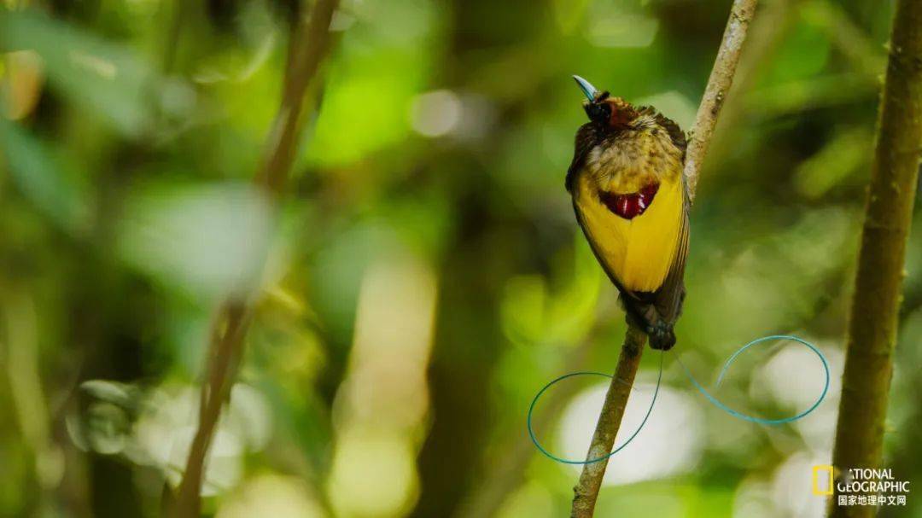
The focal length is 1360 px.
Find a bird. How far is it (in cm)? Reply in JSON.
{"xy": [633, 206], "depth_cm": 85.3}
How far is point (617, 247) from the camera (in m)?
0.855
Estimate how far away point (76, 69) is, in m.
1.192
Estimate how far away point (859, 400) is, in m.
0.978
